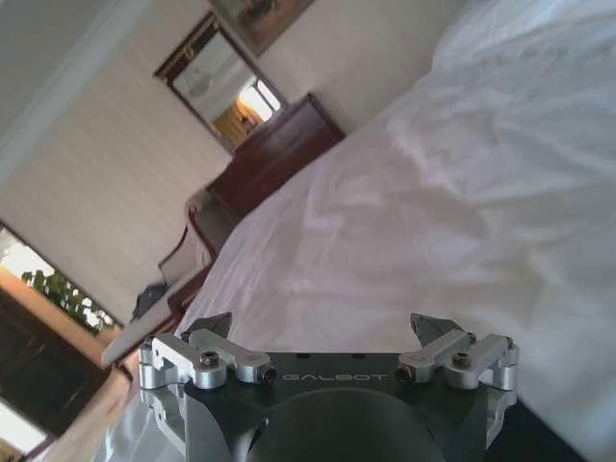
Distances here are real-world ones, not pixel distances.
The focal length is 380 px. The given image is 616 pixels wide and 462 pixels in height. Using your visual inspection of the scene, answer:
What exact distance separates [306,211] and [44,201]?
3.883 meters

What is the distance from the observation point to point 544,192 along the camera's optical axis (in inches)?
14.00

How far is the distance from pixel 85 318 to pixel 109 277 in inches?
59.87

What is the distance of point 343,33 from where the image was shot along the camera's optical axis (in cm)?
309.8

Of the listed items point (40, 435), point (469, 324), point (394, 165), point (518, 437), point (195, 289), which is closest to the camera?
point (518, 437)

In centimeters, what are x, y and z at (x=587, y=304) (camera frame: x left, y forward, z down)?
(-18.1, 23.8, 4.5)

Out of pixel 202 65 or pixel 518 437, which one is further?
pixel 202 65

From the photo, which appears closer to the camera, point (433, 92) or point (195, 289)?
point (433, 92)

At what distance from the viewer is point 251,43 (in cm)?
316.1

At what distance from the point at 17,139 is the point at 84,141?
1.987 feet

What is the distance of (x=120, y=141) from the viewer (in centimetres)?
353.5

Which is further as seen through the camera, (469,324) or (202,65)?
(202,65)

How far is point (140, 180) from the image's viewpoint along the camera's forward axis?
3.662 metres

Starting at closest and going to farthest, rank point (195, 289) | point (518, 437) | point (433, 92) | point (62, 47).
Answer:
point (518, 437)
point (433, 92)
point (195, 289)
point (62, 47)

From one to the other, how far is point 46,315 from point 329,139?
13.292 feet

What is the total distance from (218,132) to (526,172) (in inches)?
129.28

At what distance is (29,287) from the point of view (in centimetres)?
463.9

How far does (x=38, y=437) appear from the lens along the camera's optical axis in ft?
12.598

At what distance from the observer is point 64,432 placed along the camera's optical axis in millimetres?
3902

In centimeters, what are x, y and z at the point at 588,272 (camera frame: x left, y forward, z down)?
(-19.4, 25.5, 2.7)

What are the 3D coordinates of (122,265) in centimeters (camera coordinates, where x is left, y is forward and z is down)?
(192.2, 398.9, 33.2)

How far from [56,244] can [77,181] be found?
779 millimetres

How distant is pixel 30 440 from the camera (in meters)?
3.860
